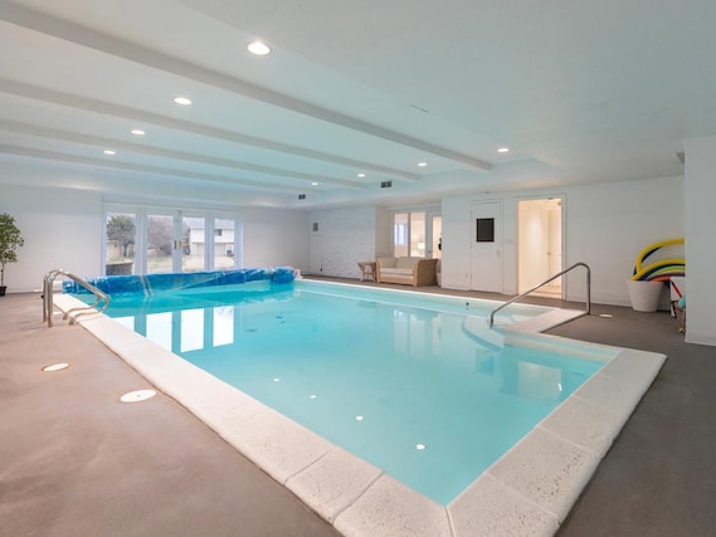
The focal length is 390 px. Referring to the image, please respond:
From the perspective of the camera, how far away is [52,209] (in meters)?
8.80

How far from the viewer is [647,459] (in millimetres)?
1855

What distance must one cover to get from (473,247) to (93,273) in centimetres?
884

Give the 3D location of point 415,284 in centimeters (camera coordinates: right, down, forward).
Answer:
(144, 41, 966)

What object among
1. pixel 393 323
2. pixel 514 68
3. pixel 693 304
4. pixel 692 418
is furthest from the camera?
pixel 393 323

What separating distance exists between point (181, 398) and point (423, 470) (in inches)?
60.9

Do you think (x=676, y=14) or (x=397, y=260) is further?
(x=397, y=260)

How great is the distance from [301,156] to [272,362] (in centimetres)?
379

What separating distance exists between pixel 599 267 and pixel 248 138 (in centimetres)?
645

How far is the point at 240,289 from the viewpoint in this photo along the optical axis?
1021cm

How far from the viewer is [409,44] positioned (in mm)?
2425

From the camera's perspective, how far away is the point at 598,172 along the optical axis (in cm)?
609

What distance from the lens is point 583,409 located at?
2.36m

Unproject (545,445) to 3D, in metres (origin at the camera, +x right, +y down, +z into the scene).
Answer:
(0.95, 0.89, 1.95)

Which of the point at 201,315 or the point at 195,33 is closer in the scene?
the point at 195,33

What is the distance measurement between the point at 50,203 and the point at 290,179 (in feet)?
17.3

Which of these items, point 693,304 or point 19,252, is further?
point 19,252

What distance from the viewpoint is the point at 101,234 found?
372 inches

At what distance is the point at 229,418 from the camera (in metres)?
2.20

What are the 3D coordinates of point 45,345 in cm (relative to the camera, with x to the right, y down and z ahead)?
(-305, 75, 389)

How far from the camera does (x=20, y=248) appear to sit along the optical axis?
8.41m

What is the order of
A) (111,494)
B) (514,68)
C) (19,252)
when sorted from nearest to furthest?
(111,494) < (514,68) < (19,252)

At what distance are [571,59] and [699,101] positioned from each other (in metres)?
1.48
